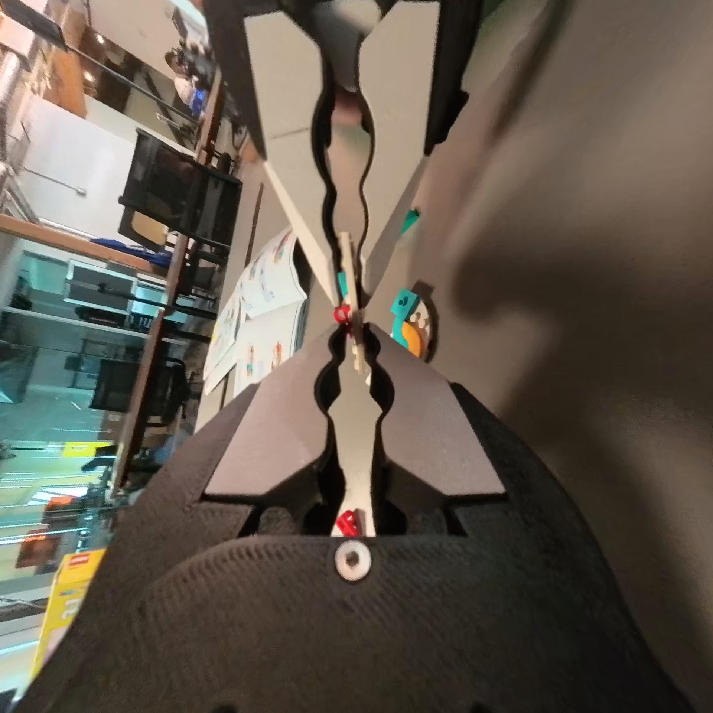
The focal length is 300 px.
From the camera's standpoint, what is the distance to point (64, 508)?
15.808 ft

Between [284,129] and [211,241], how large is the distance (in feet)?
6.932

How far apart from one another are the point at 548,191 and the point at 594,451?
0.107 meters

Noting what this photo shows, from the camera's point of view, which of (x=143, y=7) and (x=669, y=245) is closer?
(x=669, y=245)

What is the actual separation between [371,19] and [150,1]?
7.663 m

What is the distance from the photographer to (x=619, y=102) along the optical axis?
0.114 meters

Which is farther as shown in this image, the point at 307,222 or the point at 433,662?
the point at 307,222

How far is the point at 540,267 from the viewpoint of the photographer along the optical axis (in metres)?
0.126

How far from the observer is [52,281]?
490.3cm

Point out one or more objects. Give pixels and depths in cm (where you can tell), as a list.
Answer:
- loose teal slope [409, 221]
- open instruction booklet [266, 285]: 34.5 cm
- thin white lego plate [358, 353]: 14.1 cm

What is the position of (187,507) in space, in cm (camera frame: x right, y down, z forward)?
(-3.5, 3.1, 6.1)

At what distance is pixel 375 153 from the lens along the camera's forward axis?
4.37 inches

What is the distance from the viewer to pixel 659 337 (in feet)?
0.305

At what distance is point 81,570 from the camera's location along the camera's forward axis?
311 mm

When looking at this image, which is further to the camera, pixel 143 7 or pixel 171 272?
pixel 143 7

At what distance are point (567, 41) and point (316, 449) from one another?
0.206m

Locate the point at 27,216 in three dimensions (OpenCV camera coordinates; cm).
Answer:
(-501.5, -213.8, 456.2)

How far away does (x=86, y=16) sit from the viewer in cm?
485.1
